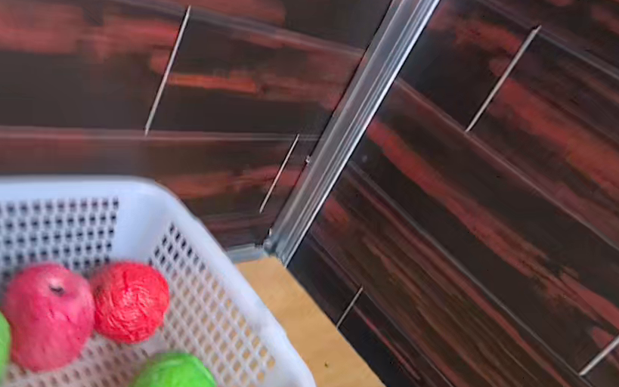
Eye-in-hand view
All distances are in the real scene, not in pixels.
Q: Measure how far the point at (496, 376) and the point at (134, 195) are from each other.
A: Approximately 415 millimetres.
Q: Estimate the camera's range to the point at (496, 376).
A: I'd estimate 563 millimetres.
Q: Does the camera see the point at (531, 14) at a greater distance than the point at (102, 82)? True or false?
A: true
